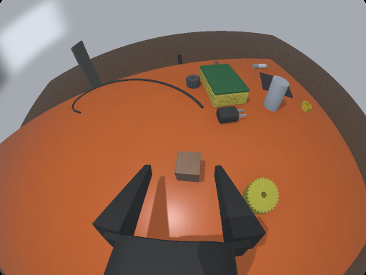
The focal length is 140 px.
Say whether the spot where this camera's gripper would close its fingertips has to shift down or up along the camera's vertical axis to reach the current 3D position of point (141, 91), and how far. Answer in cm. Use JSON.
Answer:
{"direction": "up", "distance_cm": 15.0}

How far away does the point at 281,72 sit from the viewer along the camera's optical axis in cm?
34.6

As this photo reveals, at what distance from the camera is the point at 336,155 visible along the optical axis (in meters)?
0.17

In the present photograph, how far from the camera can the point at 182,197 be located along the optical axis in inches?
6.97

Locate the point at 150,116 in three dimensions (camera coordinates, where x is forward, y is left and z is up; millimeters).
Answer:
(268, 63, 41)

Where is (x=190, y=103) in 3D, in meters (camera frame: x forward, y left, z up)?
(0.278, -0.015, 0.068)

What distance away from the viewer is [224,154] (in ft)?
0.68

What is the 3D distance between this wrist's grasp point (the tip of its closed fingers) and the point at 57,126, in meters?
0.39

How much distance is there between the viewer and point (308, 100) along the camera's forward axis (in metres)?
0.27

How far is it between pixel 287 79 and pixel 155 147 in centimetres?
41.8

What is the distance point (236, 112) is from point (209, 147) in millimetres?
78

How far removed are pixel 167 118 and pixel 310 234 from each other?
0.32 m

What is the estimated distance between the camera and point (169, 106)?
0.28 meters

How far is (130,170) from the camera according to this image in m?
0.21

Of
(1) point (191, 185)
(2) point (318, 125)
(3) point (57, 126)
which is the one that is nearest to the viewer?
(1) point (191, 185)

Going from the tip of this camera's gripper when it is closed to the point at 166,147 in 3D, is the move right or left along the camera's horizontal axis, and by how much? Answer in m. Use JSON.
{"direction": "left", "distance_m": 0.027}

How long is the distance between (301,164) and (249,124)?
0.396ft

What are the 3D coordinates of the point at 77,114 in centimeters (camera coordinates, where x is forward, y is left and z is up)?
(30.7, 28.8, 6.3)

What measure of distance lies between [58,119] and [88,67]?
6.011 feet

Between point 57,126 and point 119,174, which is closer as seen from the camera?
point 119,174

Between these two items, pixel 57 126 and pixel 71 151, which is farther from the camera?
pixel 57 126

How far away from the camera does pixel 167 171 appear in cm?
20.1

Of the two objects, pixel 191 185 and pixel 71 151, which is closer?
pixel 191 185

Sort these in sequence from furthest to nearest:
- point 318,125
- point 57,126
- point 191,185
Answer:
point 57,126 > point 318,125 > point 191,185

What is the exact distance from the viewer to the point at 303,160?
182mm

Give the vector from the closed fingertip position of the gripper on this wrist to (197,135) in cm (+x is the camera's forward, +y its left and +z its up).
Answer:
(7.2, -2.4, 4.1)

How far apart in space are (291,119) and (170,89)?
27.7 cm
